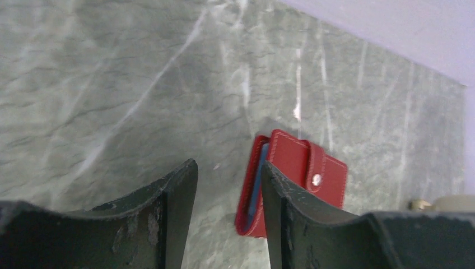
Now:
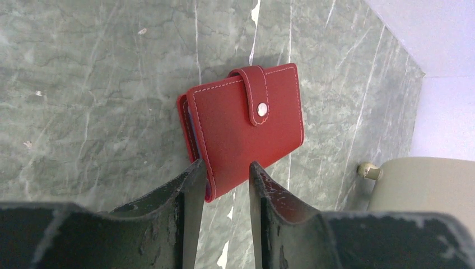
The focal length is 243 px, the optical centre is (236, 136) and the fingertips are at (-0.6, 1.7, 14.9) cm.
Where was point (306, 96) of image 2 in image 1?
[349, 159]
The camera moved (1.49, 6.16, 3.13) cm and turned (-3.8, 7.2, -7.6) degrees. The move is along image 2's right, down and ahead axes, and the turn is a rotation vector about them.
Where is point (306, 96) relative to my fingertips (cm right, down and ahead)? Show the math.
Match in image 1: (349, 159)
Lens distortion: small
Without the rotation = (349, 159) rotated by (3.8, -7.2, 7.6) degrees = (311, 154)
Disparity in y = 154 - 96 = 58 px
Pixels from centre = 154 - 136 = 18 px
Depth = (focal length · move down - pixels from centre · move ahead) / disparity = (243 · 6.16 - 18 · 3.13) / 58 = (1496.88 - 56.34) / 58 = 1440.54 / 58 = 24.8 cm
Right of the camera = (x - centre x) · depth / focal length = (306 - 236) · 24.8 / 243 = 7.1 cm
Down from the camera = (y - centre y) · depth / focal length = (96 - 136) · 24.8 / 243 = -4.1 cm
From the fingertips = (right, down, depth) - fingertips = (7.1, -4.1, 24.8) - (-0.6, 1.7, 14.9) = (7.7, -5.8, 9.9) cm
Is that point where the fingertips would close? no
